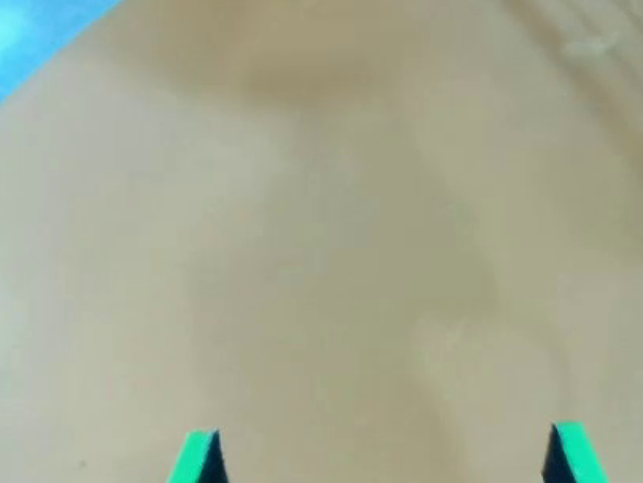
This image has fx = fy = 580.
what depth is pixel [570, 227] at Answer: Close to 11.1 inches.
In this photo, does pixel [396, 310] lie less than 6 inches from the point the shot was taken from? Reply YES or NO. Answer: NO
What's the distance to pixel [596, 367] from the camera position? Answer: About 10.5 inches from the camera.
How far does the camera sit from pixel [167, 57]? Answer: About 13.6 inches from the camera.
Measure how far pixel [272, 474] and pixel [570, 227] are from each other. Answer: Straight line: 8.1 inches.
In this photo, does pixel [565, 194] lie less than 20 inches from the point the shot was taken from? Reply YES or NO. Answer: YES
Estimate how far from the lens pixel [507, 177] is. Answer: It's about 11.5 inches away.
